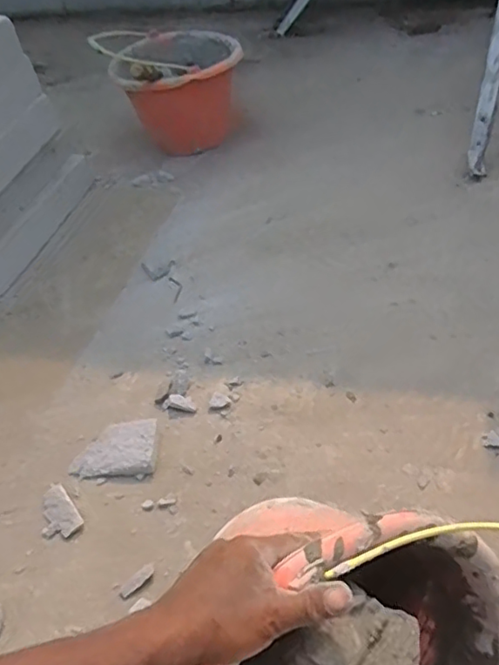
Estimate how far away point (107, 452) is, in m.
0.83
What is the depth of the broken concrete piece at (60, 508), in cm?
79.6
